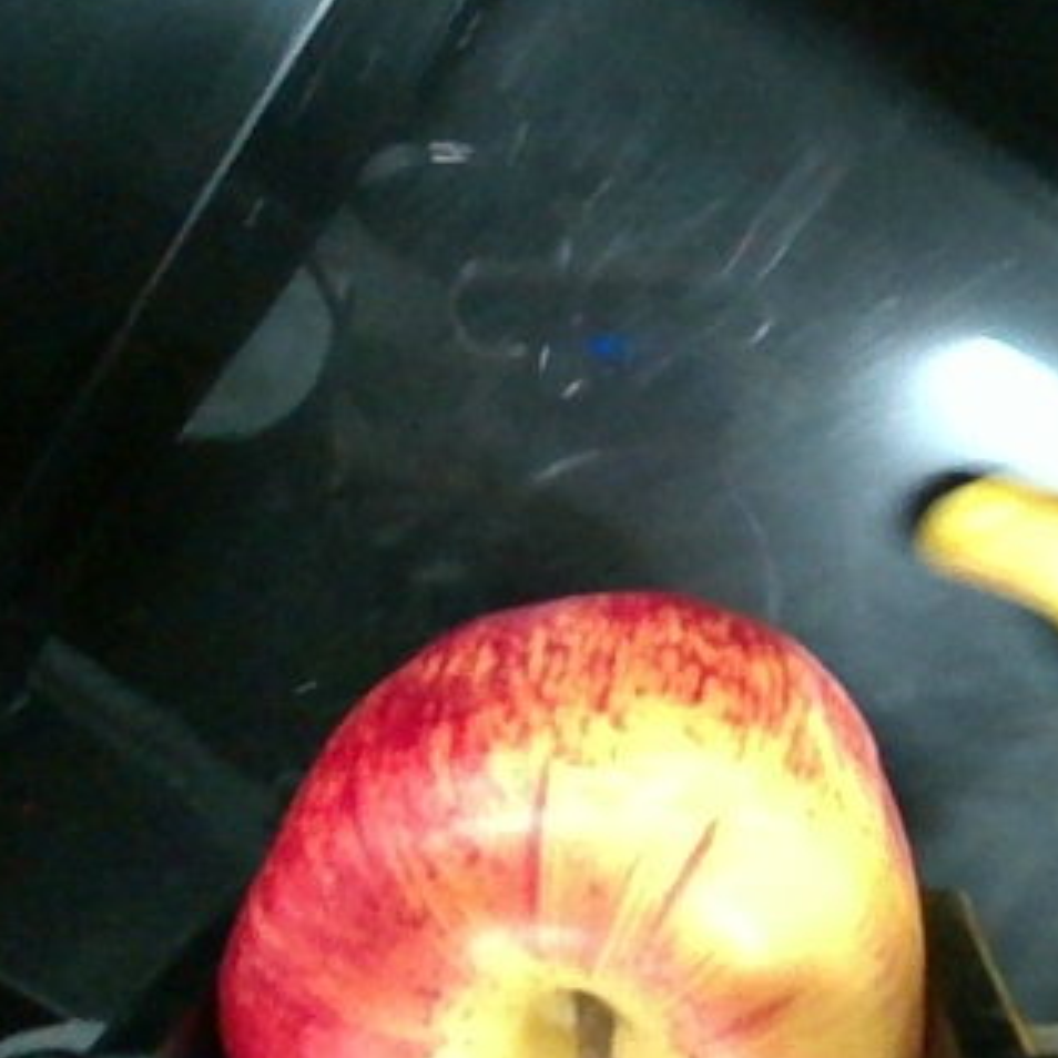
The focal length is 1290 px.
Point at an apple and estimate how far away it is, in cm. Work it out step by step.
Pixel: (570, 983)
Opposite edges: (231, 938), (923, 938)
Size in pixels = 923 − 231 = 692 px
Actual size ≈ 6.5 cm
Distance from the camera = focal length × actual size / size in pixels = 1290 × 6.5 / 692 = 12.1 cm
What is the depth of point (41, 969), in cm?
23.0
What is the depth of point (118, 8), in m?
0.154
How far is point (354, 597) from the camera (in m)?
0.222
